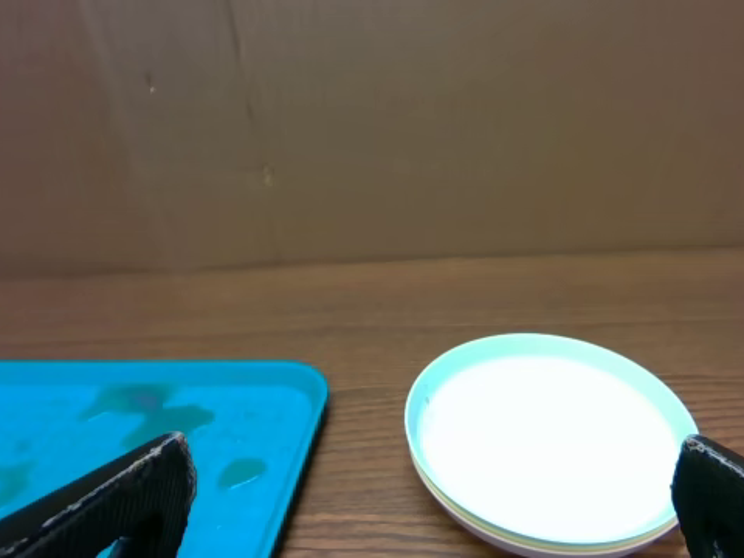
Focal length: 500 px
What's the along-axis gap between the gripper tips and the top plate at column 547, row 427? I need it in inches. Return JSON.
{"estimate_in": 7.8}
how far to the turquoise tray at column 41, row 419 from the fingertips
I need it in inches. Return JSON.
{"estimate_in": 16.9}
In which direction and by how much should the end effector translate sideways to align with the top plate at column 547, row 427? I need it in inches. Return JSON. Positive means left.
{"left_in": -3.1}
